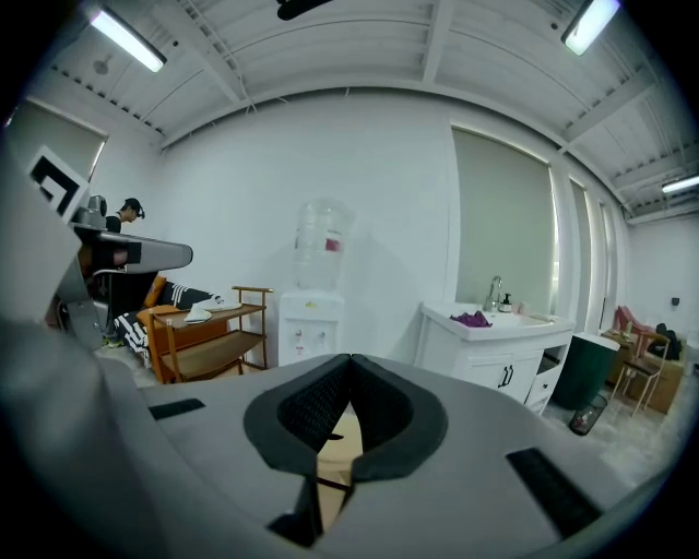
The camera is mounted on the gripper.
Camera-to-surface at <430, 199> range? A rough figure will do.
Its depth is about 41 inches.
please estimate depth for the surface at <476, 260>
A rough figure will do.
Around 43 inches.
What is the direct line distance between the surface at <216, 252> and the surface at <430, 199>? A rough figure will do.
I get 71 inches.
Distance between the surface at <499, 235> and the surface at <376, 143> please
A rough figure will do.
The distance is about 49 inches.
